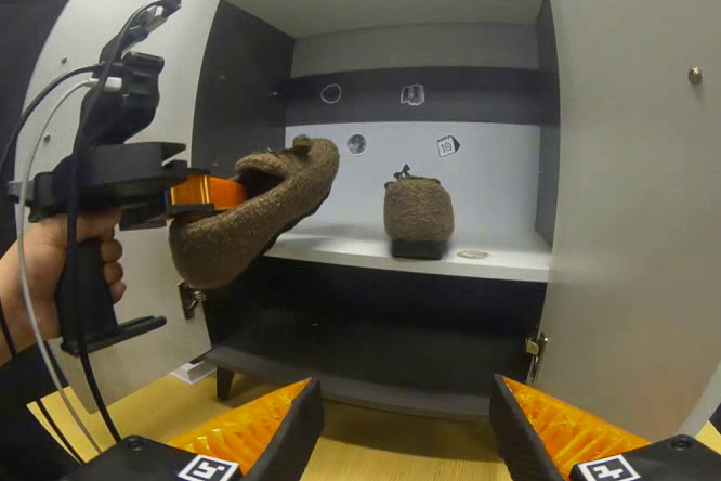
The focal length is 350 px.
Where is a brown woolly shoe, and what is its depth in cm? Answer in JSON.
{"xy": [419, 213], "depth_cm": 32.8}
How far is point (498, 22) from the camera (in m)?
0.51
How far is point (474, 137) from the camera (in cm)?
58.0
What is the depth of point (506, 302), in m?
0.59
